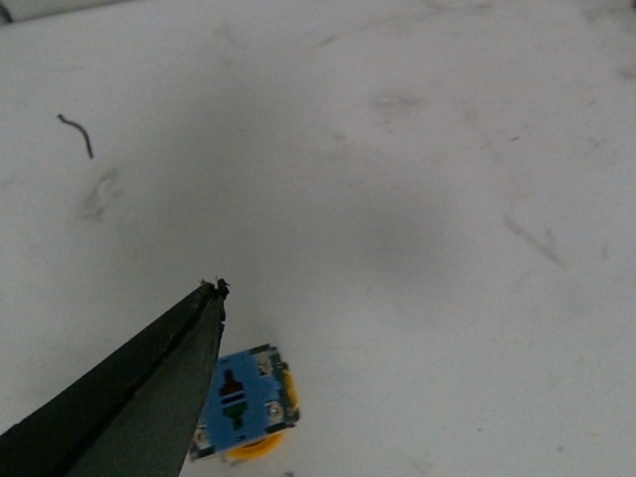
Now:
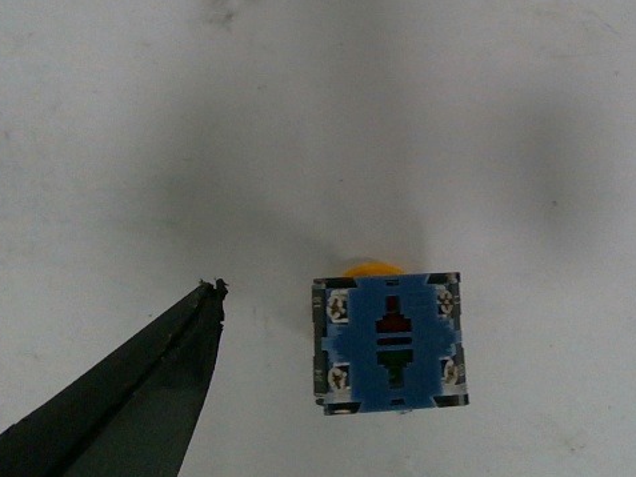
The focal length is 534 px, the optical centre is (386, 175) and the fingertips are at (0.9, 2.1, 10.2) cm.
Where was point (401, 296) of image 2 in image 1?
[233, 368]
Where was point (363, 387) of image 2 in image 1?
[216, 434]
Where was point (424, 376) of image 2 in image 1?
[256, 417]
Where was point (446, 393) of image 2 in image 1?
[273, 423]
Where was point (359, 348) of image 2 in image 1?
[211, 409]
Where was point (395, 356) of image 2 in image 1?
[235, 408]
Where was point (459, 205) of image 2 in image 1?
[303, 304]
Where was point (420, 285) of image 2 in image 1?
[244, 358]
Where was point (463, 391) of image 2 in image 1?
[289, 420]
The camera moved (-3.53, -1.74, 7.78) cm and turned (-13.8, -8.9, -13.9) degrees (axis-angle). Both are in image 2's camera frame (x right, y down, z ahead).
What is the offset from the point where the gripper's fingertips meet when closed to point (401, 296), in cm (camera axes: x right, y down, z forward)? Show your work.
Match in image 1: (233, 368)
Lens distortion: small
Corrected for the turn = (233, 368) rotated by (13.8, 8.9, 13.9) degrees = (301, 200)
Shift in x = 301 - 401 = -100 px
Pixels from centre = 301 - 386 = -85 px
Depth = (focal length × move right - pixels from centre × move ahead) / shift = (534 × (-3.53) - (-85) × 7.78) / (-100) = (-1885.02 - (-661.3)) / (-100) = -1223.72 / (-100) = 12.2 cm
Right of the camera = (x - centre x) × depth / focal length = (401 - 386) × 12.2 / 534 = 0.3 cm
Down from the camera = (y - centre y) × depth / focal length = (296 - 175) × 12.2 / 534 = 2.8 cm
From the fingertips = (right, down, depth) - fingertips = (0.3, 2.8, 12.2) - (0.9, 2.1, 10.2) = (-0.6, 0.7, 2.0) cm
If I closed now, would that point be between the fingertips? no
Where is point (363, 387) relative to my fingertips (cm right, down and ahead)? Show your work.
Match in image 1: (216, 434)
Lens distortion: small
Corrected for the turn = (216, 434) rotated by (13.8, 8.9, 13.9) degrees = (276, 251)
Shift in y = 251 - 387 = -136 px
Pixels from centre = 251 - 175 = 76 px
Depth = (focal length × move down - pixels from centre × move ahead) / shift = (534 × (-1.74) - 76 × 7.78) / (-136) = (-929.16 - 591.28) / (-136) = -1520.44 / (-136) = 11.2 cm
Right of the camera = (x - centre x) × depth / focal length = (363 - 386) × 11.2 / 534 = -0.5 cm
Down from the camera = (y - centre y) × depth / focal length = (387 - 175) × 11.2 / 534 = 4.4 cm
From the fingertips = (right, down, depth) - fingertips = (-0.5, 4.4, 11.2) - (0.9, 2.1, 10.2) = (-1.4, 2.3, 1.0) cm
If I closed now, would that point be between the fingertips? no
